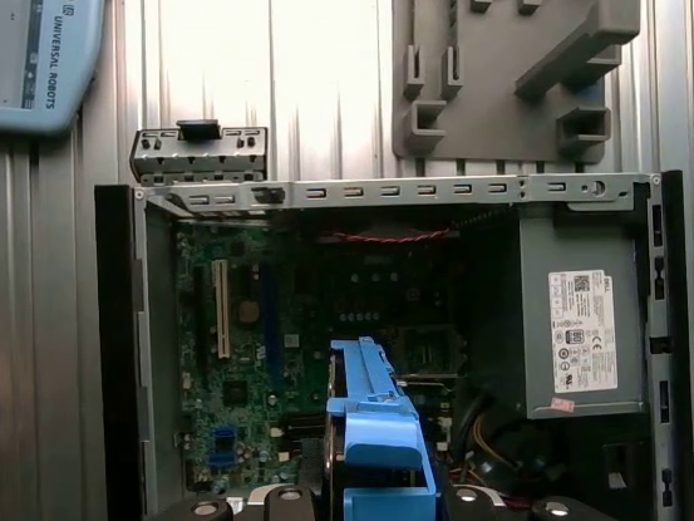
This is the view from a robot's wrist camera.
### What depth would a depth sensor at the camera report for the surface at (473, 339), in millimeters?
417 millimeters

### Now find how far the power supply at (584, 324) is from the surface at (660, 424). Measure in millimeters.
78 millimeters

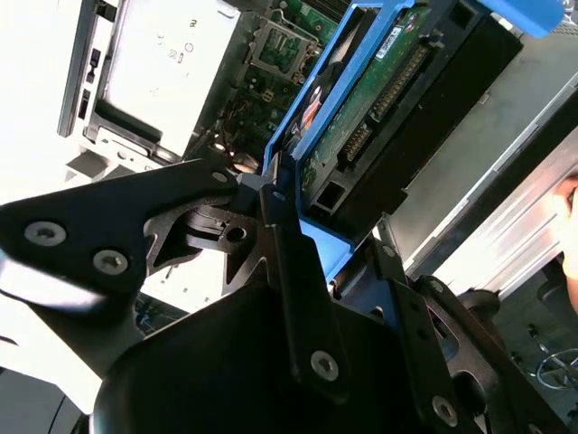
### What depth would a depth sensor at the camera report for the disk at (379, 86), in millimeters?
117 millimeters

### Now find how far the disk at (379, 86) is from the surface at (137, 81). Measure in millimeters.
236 millimeters

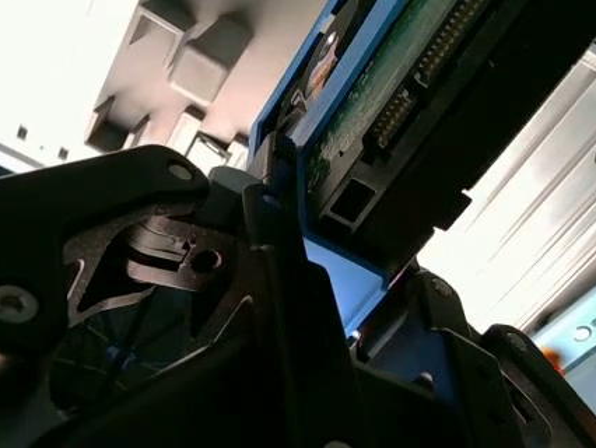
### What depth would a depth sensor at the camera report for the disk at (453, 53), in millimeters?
115 millimeters

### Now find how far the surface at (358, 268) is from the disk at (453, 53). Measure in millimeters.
51 millimeters

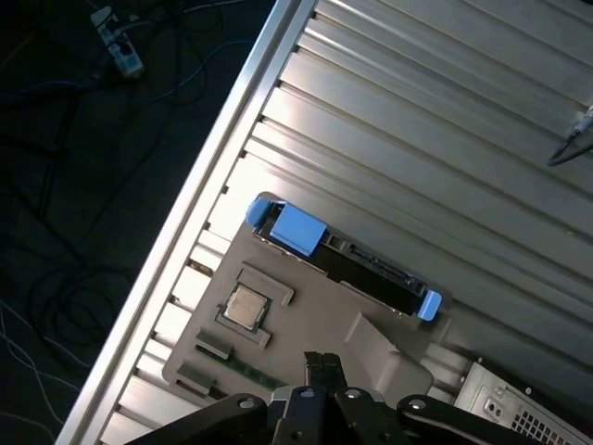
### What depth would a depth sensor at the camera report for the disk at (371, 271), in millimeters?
209 millimeters

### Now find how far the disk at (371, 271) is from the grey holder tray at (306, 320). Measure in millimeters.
163 millimeters

